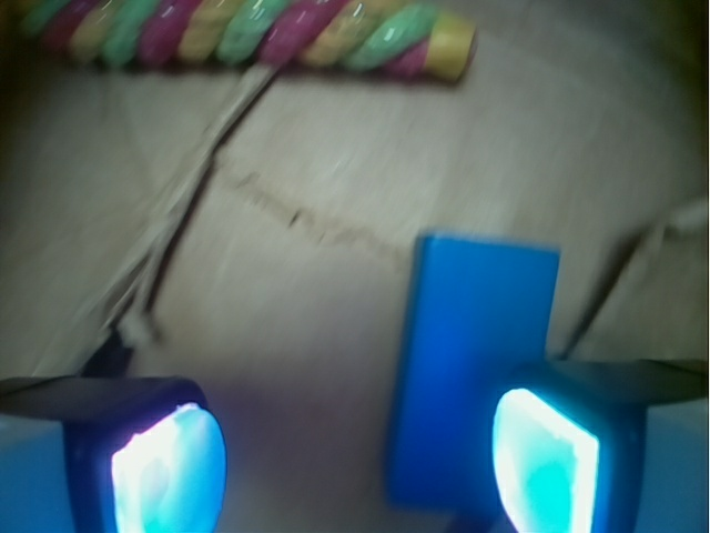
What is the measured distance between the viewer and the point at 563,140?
90 mm

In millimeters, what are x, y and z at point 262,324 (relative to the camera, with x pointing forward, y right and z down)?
(96, -20, 14)

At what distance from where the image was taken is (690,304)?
3.41 inches

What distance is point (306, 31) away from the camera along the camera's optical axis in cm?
7.9

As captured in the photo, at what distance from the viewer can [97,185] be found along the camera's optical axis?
9.7 centimetres

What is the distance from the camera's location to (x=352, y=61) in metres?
0.084

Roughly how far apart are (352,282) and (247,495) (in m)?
0.066

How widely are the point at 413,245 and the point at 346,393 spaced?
0.042m

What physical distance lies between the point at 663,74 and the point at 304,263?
0.108 m

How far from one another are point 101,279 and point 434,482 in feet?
0.325

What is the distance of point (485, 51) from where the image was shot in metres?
0.090

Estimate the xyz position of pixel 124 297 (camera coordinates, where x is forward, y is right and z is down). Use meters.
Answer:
(0.093, -0.055, 0.006)

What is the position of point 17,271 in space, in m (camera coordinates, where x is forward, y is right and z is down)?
(0.100, -0.094, 0.000)

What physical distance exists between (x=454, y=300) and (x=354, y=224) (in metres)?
0.032

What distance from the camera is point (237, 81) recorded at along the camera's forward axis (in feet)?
0.302

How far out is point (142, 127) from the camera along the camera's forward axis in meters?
0.095

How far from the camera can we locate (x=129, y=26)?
8.2 cm

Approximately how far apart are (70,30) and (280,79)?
0.057m
